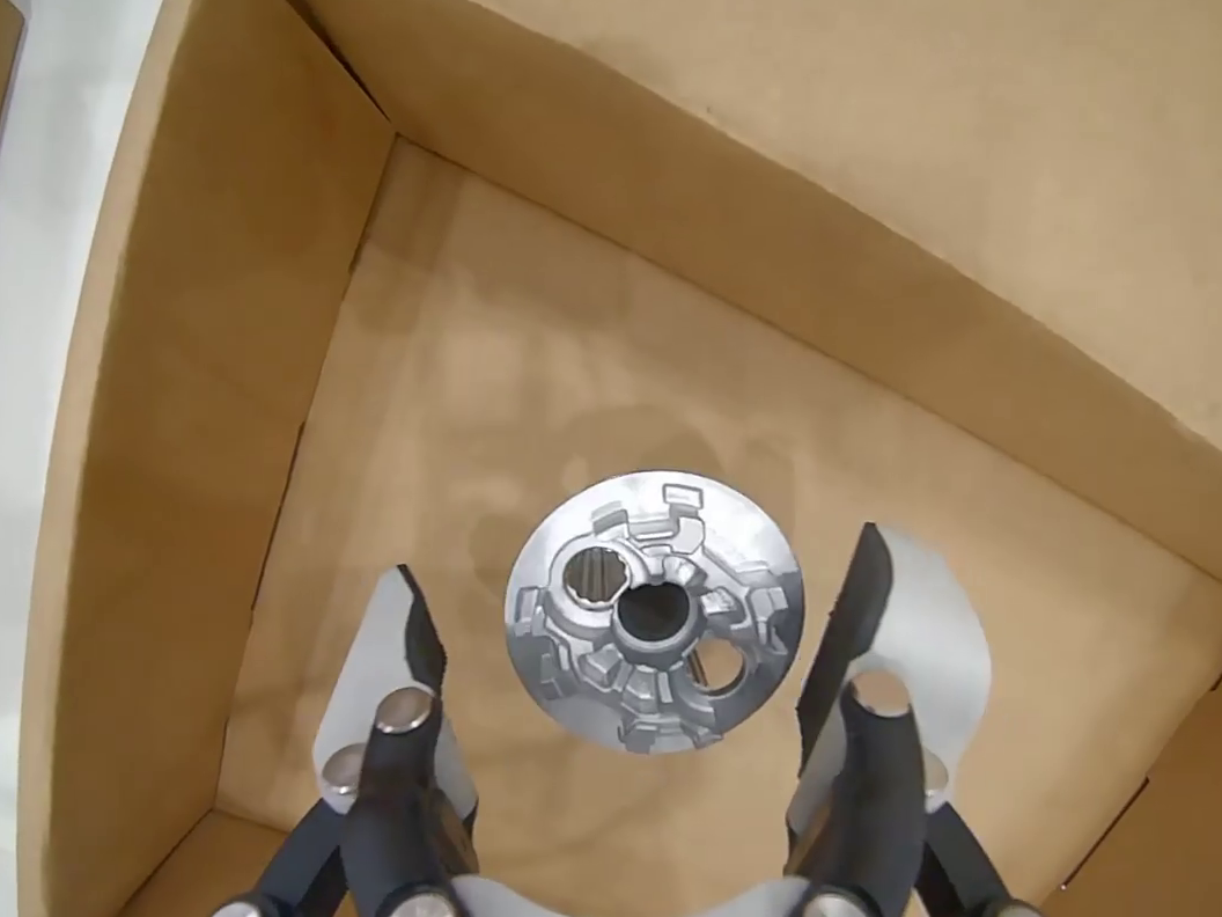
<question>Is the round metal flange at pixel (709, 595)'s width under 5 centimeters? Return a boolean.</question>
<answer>False</answer>
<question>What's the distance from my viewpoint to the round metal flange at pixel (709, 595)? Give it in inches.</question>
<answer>4.7</answer>
